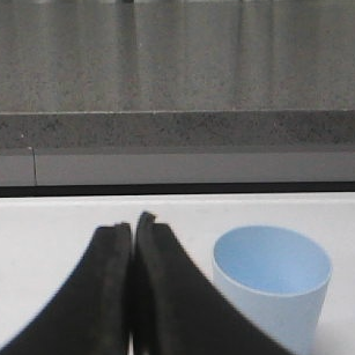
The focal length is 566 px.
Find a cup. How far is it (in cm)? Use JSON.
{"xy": [272, 277], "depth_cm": 40.8}
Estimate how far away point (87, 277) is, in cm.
9.6
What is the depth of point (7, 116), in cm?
56.6
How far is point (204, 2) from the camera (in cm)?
114.8
